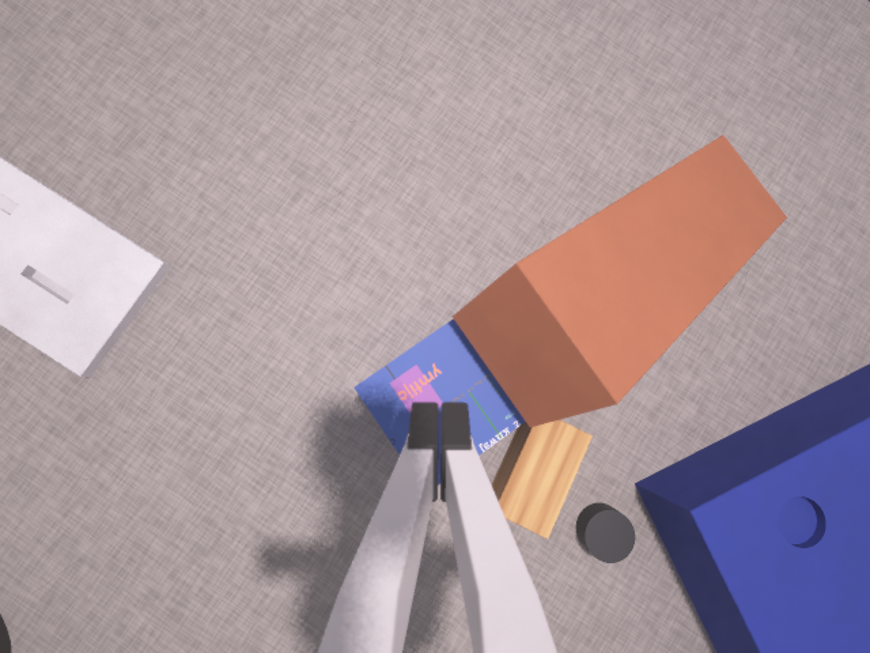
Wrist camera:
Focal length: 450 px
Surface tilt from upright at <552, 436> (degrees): 90
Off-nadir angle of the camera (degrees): 7
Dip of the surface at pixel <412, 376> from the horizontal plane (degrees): 0
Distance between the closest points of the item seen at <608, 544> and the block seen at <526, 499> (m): 0.02
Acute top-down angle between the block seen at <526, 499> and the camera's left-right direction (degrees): 64
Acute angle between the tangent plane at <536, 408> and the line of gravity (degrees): 27
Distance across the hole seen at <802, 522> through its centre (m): 0.02
